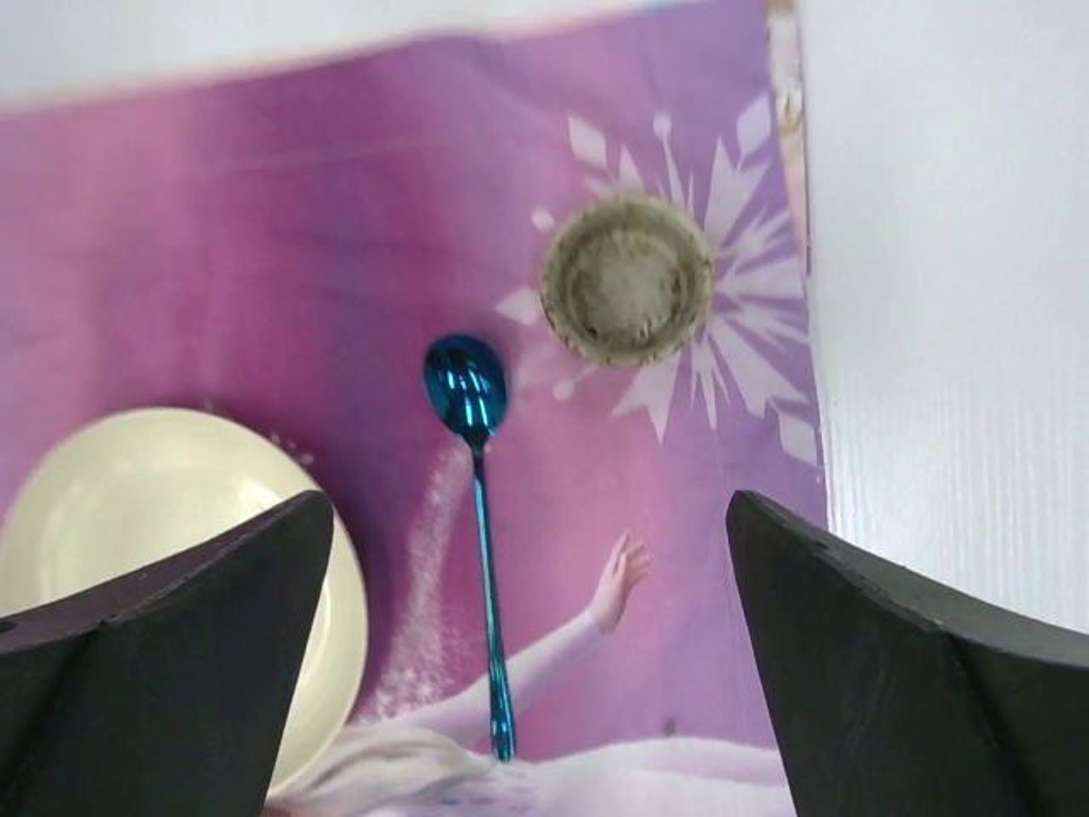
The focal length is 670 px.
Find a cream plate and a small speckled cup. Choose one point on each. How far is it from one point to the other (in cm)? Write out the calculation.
Cream plate: pixel (145, 484), depth ≈ 33.4 cm
Small speckled cup: pixel (630, 264), depth ≈ 30.5 cm
Gap in the image plane ≈ 26.2 cm
Depth gap = 33.4 - 30.5 = 2.9 cm
Straight-line distance = sqrt(gap in the image plane^2 + depth gap^2) = sqrt(26.2^2 + 2.9^2) = 26.4 cm
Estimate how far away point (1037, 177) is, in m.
0.285
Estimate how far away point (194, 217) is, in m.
0.337
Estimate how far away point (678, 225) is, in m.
0.274
